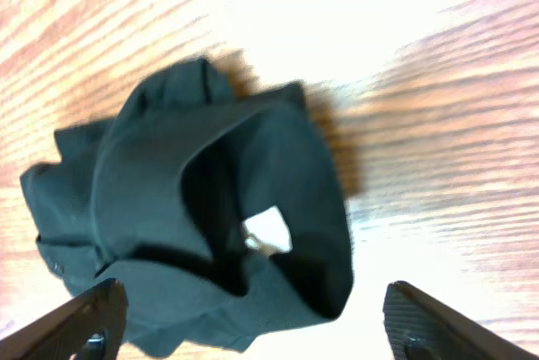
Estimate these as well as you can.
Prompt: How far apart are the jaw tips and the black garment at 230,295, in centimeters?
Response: 8.8 centimeters

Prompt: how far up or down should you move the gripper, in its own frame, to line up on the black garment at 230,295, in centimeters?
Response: down 6.1 centimeters

